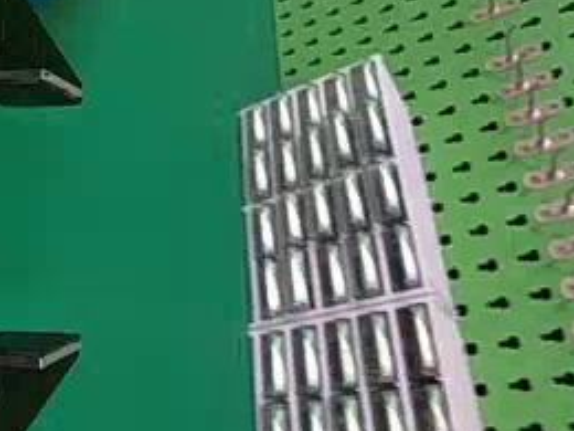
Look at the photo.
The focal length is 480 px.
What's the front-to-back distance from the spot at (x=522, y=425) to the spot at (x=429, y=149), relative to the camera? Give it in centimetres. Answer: 17.7cm, approximately.
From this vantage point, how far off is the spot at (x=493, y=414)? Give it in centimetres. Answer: It's 56.2cm away.
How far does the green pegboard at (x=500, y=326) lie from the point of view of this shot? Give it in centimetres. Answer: The camera is 59.0cm from the green pegboard at (x=500, y=326).
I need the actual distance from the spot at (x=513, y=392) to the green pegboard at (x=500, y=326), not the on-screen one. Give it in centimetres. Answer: approx 7.8cm
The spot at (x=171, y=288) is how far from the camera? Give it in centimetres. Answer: I'd estimate 47.0cm.
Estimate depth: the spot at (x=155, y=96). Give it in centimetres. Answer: About 53.7cm.
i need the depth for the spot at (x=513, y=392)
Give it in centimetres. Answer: Maybe 56.0cm.
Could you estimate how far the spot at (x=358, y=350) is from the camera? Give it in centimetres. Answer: That's 50.4cm.
